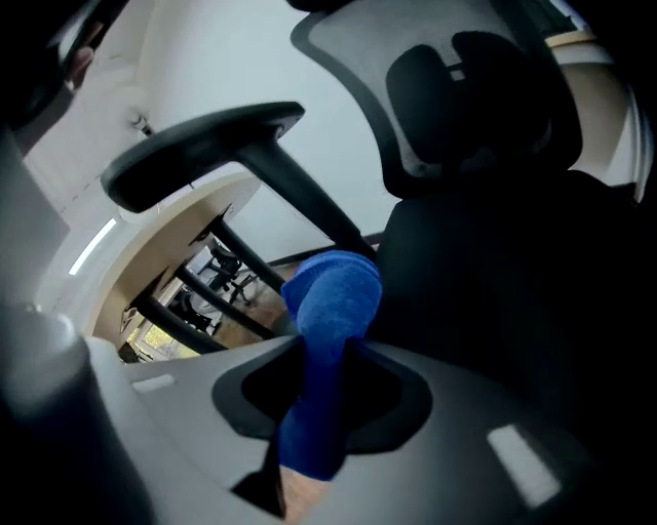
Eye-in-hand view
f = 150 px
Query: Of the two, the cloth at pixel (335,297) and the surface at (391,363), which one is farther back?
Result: the cloth at pixel (335,297)
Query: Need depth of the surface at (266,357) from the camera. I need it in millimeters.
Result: 64 millimeters
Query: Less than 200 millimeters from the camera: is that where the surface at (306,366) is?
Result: yes
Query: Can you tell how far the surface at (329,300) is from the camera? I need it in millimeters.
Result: 98 millimeters
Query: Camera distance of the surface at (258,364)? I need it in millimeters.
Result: 57 millimeters
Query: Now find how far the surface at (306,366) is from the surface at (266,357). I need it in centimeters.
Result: 3.4 centimeters
